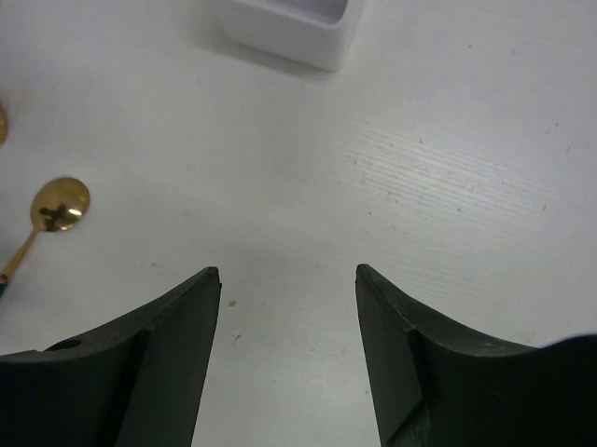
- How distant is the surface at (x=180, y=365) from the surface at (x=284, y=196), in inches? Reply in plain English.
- The Euclidean distance from the surface at (x=284, y=196) to the surface at (x=180, y=365) measures 7.4 in.
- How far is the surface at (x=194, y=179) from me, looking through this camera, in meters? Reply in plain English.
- The camera sees the surface at (x=194, y=179) at a depth of 0.284 m.
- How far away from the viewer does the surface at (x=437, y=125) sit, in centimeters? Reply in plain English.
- Relative to the camera, the surface at (x=437, y=125) sits at a depth of 26.4 cm.
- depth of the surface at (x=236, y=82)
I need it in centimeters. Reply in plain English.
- In camera coordinates, the surface at (x=236, y=82) has a depth of 27.6 cm.
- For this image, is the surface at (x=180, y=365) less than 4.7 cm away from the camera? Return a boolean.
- False
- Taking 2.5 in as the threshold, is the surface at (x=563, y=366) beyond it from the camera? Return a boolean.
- False
